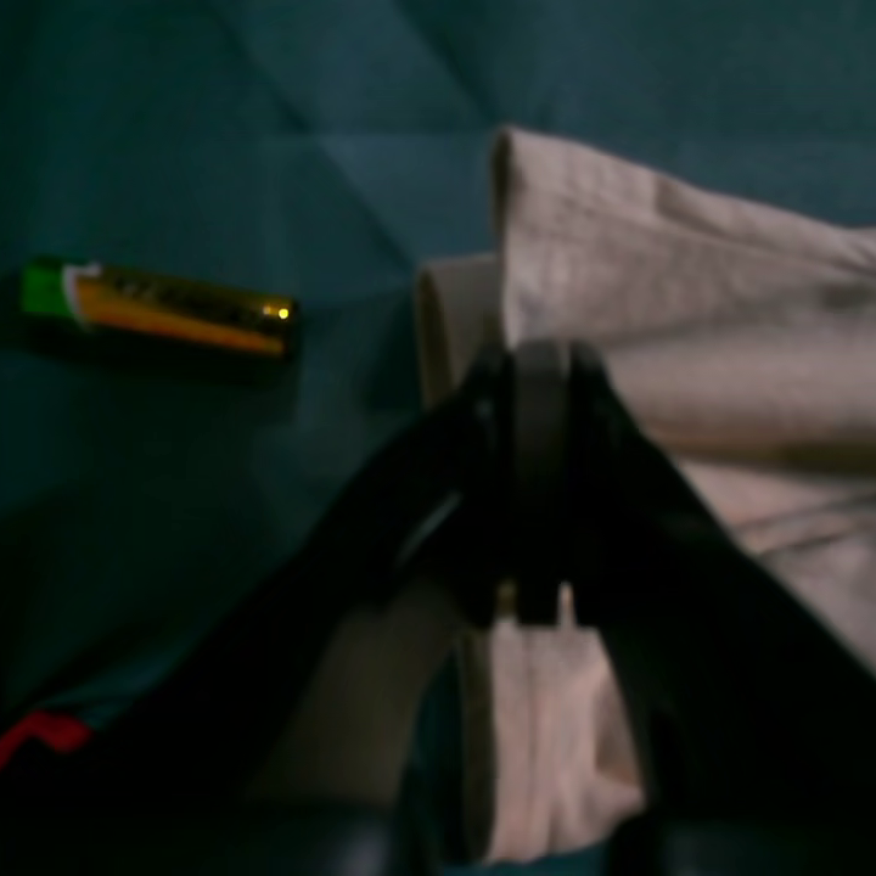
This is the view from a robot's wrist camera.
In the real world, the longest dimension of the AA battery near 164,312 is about 5.3 cm.
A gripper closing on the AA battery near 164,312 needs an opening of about 1.3 cm.
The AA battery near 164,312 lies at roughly 13.4 cm from the camera.
